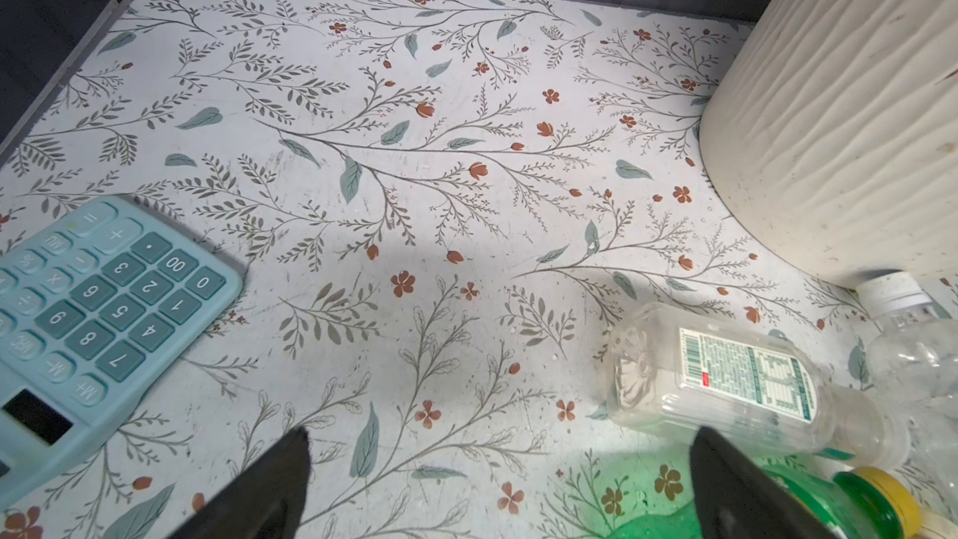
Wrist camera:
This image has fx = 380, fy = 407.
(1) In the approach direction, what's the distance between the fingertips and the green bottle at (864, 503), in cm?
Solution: 5.1 centimeters
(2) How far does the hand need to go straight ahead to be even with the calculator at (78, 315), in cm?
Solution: 10.8 centimeters
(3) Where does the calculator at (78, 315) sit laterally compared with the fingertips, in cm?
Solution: Left by 22.6 centimeters
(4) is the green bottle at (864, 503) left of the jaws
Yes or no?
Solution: No
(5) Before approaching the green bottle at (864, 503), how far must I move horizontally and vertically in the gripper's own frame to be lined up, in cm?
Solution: Right by 18.5 centimeters, then down by 11.2 centimeters
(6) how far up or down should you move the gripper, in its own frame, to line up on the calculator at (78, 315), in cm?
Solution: Down by 4.4 centimeters
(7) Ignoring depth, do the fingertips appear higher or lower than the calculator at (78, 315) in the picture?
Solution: Lower
